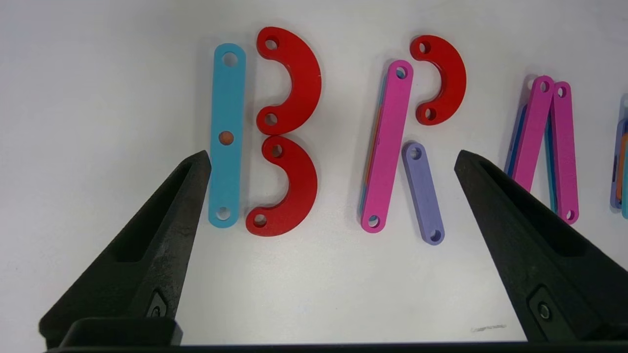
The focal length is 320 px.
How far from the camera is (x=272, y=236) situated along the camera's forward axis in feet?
0.741

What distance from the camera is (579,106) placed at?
292 mm

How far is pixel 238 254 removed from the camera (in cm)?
22.8

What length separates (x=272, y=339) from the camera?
24.1 cm

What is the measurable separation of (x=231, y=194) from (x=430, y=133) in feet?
0.535

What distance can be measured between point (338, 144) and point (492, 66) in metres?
0.151

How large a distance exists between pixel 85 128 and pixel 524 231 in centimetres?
23.3

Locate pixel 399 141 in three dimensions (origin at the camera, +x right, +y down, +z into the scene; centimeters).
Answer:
(6.7, -2.5, 23.9)

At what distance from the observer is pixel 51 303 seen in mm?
202

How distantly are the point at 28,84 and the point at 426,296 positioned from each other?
12.76 inches

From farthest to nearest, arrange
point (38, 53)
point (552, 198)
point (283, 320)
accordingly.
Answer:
point (552, 198) > point (283, 320) > point (38, 53)

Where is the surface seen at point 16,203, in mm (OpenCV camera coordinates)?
(-181, 18, 192)

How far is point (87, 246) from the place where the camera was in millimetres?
204

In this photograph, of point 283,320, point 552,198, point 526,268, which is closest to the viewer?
point 526,268

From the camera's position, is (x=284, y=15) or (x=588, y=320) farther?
(x=284, y=15)

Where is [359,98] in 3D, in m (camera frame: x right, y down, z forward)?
(0.037, -0.057, 0.239)

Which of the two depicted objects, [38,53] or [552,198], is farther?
[552,198]

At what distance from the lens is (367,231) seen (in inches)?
9.49

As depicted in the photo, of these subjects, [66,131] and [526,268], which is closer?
[526,268]

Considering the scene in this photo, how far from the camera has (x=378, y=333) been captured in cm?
26.3

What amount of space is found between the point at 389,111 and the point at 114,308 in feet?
0.692

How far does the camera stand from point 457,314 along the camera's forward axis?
0.281 meters

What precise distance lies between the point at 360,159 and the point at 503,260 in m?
0.156
